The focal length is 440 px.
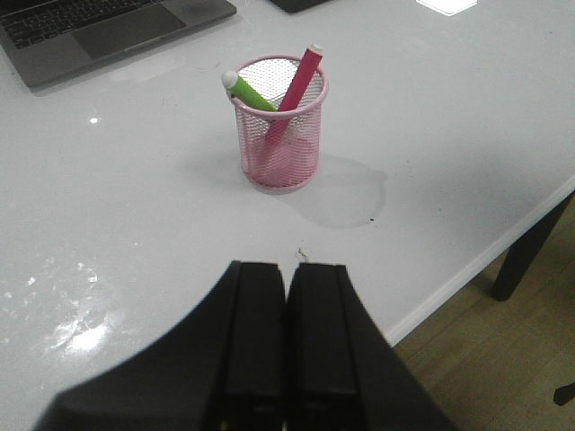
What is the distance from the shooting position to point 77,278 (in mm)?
370

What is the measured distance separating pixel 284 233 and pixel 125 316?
5.76 inches

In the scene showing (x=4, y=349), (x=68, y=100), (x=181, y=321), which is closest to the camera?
(x=181, y=321)

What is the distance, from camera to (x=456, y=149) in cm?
46.1

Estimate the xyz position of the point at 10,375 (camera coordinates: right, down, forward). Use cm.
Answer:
(-20.0, 13.0, 32.0)

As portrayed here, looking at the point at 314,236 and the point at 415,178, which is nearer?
the point at 314,236

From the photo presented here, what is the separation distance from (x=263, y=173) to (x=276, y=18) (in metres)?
0.329

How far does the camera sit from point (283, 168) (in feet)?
1.330

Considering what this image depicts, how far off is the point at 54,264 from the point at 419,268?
0.310 m

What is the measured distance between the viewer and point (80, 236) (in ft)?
1.305

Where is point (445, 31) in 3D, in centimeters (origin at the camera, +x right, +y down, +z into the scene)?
(21.5, -22.5, 61.0)

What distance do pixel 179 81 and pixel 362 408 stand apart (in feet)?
1.742

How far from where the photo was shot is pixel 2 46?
0.587 m

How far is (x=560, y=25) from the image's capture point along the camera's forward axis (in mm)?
614

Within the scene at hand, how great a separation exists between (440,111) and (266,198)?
231 mm

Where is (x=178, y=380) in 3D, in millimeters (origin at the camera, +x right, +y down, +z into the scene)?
(-17, 28, 68)

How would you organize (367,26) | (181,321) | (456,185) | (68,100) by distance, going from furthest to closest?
(367,26)
(68,100)
(456,185)
(181,321)

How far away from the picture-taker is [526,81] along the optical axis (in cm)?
53.5

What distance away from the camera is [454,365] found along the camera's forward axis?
100.9 centimetres

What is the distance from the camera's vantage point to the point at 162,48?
595 millimetres

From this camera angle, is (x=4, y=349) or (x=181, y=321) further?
(x=4, y=349)

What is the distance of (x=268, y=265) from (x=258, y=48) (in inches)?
20.67
